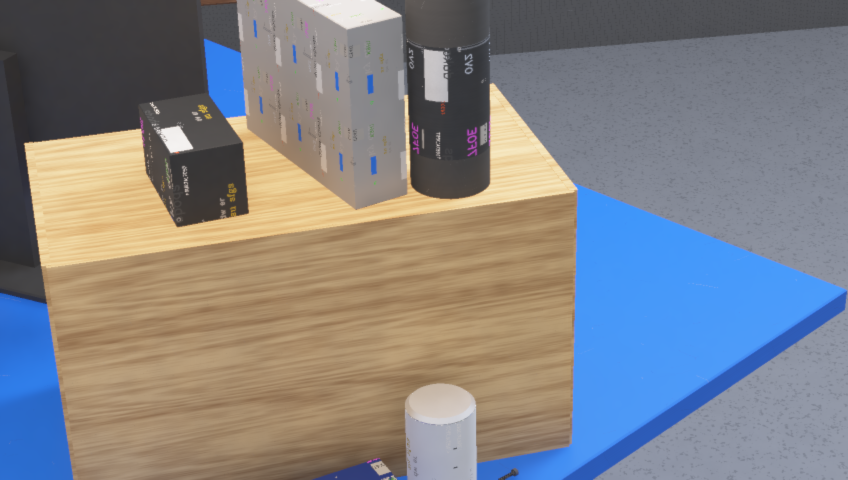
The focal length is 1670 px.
How much farther from the camera is the point at x=209, y=22 than the point at x=132, y=354? I need it in centimetres.
303 cm
How far does the camera sit from the box near x=194, y=159? I need it in centimetres.
149 cm
How much distance lies between the box near x=194, y=159 and the point at x=725, y=379, point to point? I need it in centimetres.
67 cm
